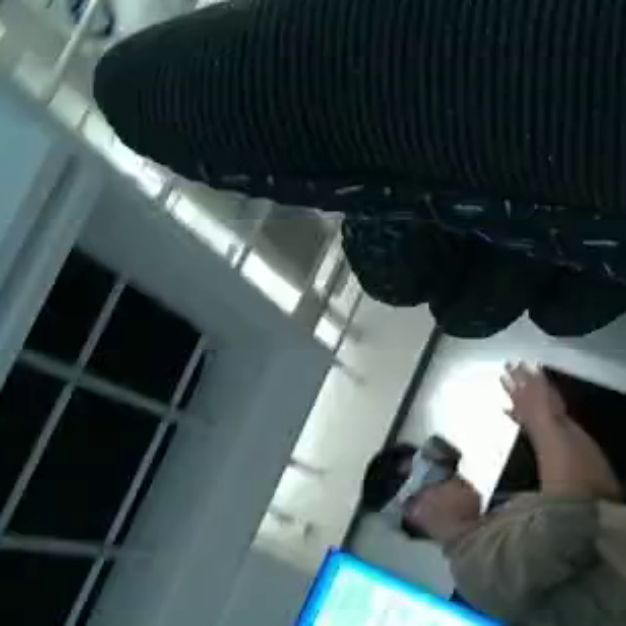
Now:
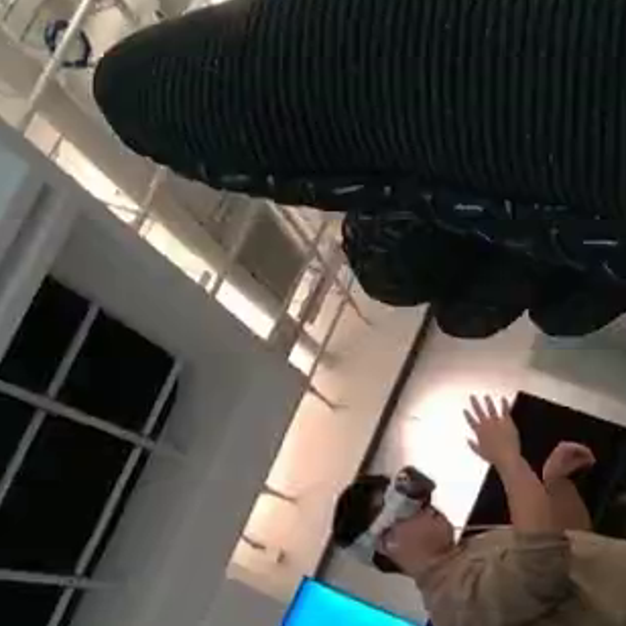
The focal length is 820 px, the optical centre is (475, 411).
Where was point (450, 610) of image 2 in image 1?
[475, 575]
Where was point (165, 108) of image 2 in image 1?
on the gripper
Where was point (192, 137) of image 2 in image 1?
on the gripper
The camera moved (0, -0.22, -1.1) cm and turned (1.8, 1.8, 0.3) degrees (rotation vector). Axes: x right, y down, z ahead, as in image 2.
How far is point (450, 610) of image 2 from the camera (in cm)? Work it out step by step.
Match in image 1: (475, 575)
Lens distortion: small
With the camera's turn undone = (475, 575) rotated by (-1.8, -1.8, -0.3) degrees = (450, 602)
Shift in y = 602 - 610 = -8 px, too small to triangulate
Estimated depth ≈ 146.4 cm
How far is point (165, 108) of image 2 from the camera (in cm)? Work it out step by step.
Match in image 1: it moves with the camera, so can't triangulate
Estimated depth ≈ 9.7 cm
